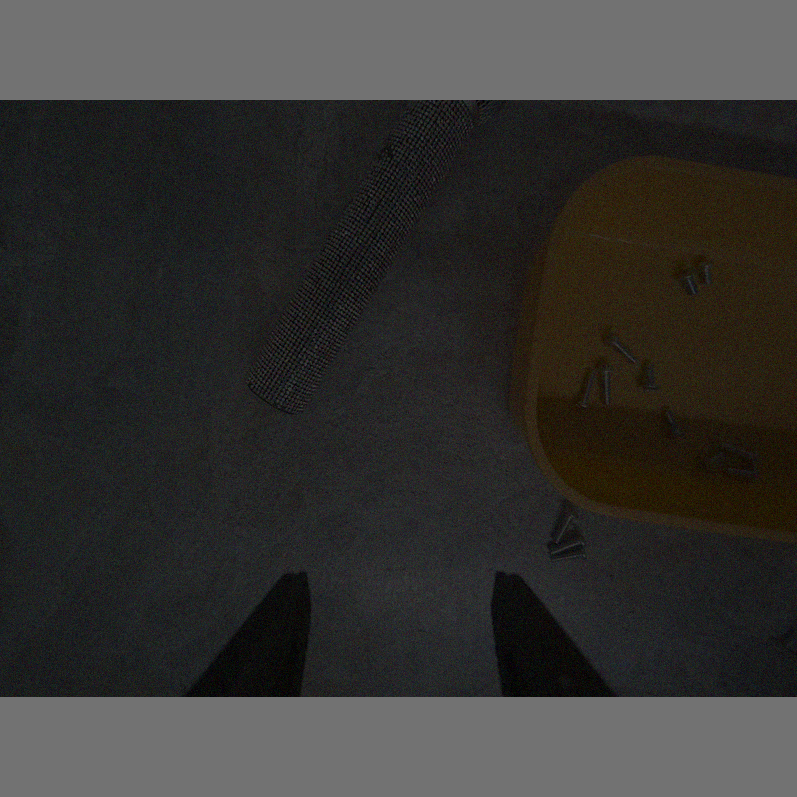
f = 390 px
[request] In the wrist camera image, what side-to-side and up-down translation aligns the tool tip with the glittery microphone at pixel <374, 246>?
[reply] 1.7 cm to the left, then 4.7 cm up.
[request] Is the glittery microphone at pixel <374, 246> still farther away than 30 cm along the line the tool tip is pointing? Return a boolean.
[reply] False
